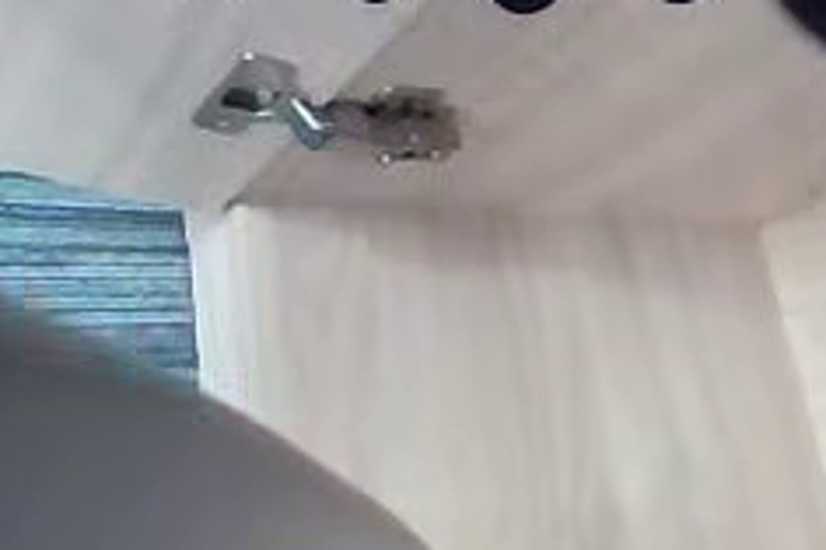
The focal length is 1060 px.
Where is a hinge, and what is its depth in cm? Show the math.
Position in the image: (407, 124)
Endpoints: (213, 88), (458, 133)
Apparent span = sqrt((458 - 213)^2 + (133 - 88)^2) = 249 px
Physical span: about 9.8 cm
Distance from the camera = focal length * physical span / apparent span = 1060 * 9.8 / 249 = 41.7 cm
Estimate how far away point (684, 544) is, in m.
0.559
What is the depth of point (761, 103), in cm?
48.3
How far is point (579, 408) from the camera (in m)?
0.552
